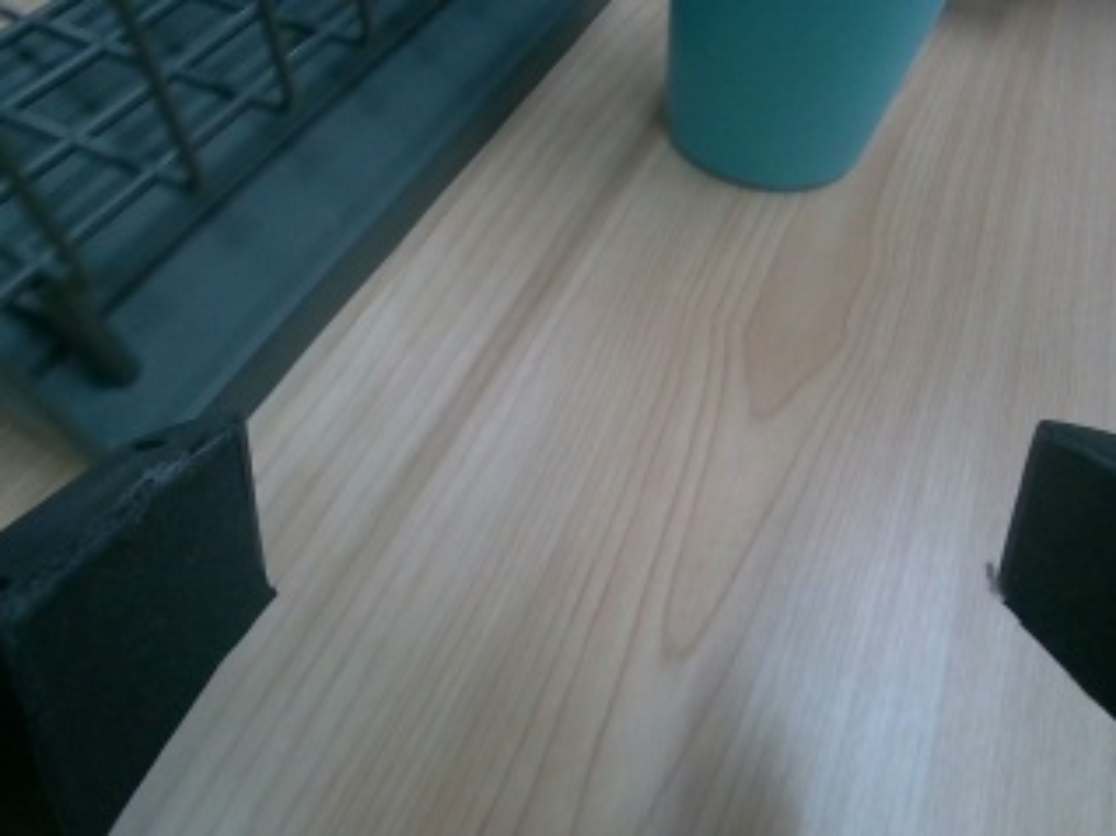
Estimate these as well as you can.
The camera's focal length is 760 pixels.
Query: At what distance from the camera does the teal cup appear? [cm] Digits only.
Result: 18.7
